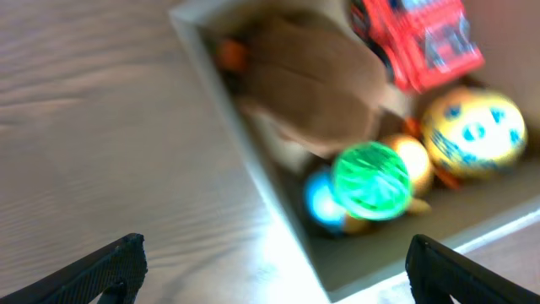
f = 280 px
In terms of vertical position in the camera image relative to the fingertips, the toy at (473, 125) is further up.
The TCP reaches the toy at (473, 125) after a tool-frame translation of 13.2 cm right, 1.0 cm up and 9.7 cm forward.
